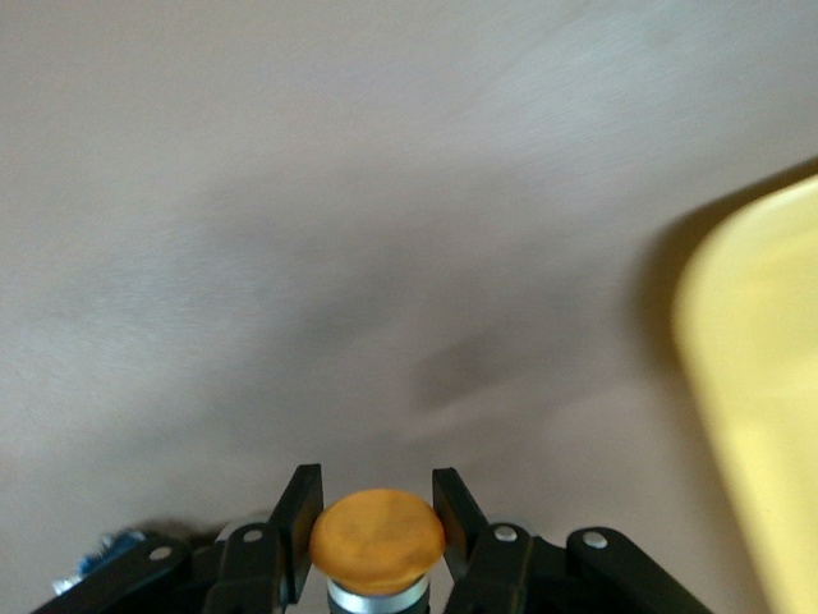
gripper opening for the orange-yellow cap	32 mm.
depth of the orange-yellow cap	127 mm.
